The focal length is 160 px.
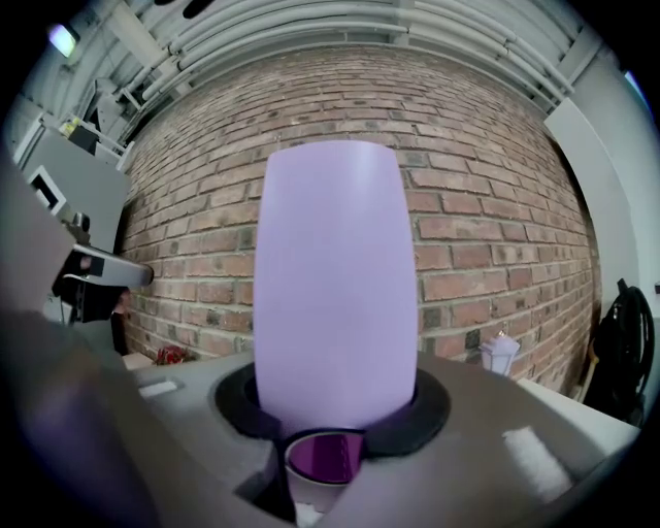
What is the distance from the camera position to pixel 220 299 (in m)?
0.29

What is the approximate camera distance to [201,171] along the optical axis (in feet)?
1.18

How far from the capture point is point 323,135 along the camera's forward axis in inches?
12.96

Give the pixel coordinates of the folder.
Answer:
(335,290)

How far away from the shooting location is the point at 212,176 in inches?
13.66

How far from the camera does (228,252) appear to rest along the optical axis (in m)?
0.31

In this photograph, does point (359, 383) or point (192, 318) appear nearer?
point (359, 383)

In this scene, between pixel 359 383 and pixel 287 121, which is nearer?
pixel 359 383

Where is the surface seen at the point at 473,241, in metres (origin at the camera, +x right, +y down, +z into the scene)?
(0.311, -0.046, 0.263)

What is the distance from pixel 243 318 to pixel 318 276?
309 mm

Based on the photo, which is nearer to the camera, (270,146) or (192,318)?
(192,318)

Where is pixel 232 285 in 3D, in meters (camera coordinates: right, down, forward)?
(-0.205, 0.047, 0.297)

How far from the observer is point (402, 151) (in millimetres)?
305

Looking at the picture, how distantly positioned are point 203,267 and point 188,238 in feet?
0.36

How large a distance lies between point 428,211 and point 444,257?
9.8 cm

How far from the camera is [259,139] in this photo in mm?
349

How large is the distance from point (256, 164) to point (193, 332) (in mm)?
450

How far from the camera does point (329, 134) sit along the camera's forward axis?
32.8cm
